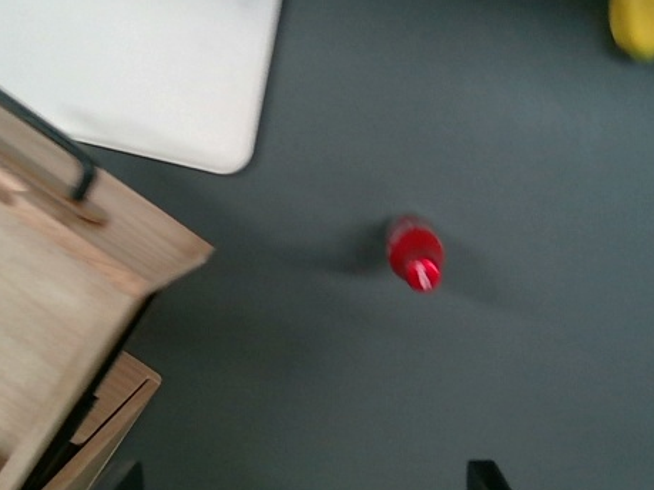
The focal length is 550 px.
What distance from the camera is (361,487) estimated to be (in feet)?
2.250

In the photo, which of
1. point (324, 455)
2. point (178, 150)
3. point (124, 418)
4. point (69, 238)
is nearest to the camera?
point (69, 238)

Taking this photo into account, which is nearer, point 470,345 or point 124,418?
point 124,418

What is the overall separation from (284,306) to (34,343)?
11.78 inches

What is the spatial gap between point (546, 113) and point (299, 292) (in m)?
0.332

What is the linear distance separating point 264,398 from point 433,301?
24.0 centimetres

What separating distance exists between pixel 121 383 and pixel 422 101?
0.464 meters

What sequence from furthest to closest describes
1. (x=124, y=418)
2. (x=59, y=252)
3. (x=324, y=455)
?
(x=324, y=455) > (x=124, y=418) > (x=59, y=252)

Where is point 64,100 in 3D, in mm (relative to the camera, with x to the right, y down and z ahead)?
(-287, -158, 614)

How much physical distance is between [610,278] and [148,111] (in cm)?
54.7

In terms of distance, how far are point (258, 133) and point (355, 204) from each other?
131mm

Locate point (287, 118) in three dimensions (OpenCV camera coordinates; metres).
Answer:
(-0.043, -0.135, 0.604)

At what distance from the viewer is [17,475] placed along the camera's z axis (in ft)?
1.125

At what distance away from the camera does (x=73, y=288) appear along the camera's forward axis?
383mm

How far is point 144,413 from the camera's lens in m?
0.684

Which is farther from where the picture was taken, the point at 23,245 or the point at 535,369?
the point at 535,369

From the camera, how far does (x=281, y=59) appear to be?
59.3 centimetres

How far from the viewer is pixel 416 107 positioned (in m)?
0.593

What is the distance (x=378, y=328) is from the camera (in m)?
0.644

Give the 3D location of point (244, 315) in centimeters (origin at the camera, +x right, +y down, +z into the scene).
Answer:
(-9.8, 8.5, 65.1)

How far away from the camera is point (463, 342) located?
640 millimetres

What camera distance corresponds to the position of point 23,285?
0.388m

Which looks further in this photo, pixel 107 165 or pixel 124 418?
pixel 107 165
